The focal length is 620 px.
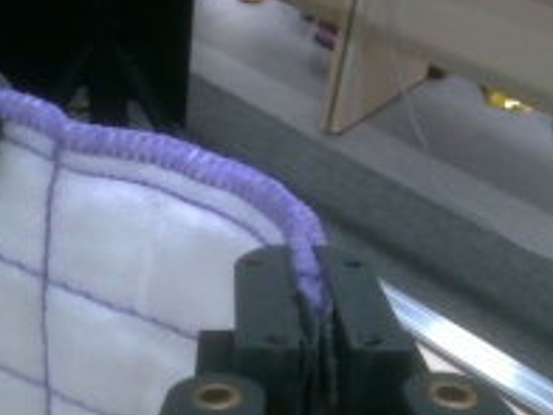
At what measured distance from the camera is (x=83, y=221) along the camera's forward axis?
0.429 feet

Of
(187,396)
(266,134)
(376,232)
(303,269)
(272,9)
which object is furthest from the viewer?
(272,9)

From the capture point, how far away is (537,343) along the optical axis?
1.362m

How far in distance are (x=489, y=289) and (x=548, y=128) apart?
0.829m

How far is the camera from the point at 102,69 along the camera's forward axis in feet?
5.120

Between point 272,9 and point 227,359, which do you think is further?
point 272,9

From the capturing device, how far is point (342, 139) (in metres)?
1.879

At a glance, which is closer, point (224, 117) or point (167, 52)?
point (167, 52)

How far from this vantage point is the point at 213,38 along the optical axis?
2286mm

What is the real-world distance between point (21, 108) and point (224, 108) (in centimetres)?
183.7

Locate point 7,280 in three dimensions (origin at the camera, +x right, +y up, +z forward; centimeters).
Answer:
(-6.7, -1.8, 14.7)

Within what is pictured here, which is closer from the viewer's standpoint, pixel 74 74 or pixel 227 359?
pixel 227 359

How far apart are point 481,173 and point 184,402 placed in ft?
6.105

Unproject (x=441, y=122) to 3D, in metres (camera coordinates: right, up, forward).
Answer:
(0.522, 0.266, 2.018)

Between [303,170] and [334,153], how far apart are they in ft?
0.434

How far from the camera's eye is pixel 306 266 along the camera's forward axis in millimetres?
96

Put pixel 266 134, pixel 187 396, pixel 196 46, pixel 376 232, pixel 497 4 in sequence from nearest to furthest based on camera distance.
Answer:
pixel 187 396 → pixel 497 4 → pixel 376 232 → pixel 266 134 → pixel 196 46

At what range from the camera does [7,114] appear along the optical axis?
12.8cm

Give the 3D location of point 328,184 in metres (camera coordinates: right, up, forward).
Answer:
(0.140, 0.059, 1.705)

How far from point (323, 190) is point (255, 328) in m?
1.610

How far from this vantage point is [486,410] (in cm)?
6.6

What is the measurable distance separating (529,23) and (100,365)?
1.449 m

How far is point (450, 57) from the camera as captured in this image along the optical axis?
5.111 ft
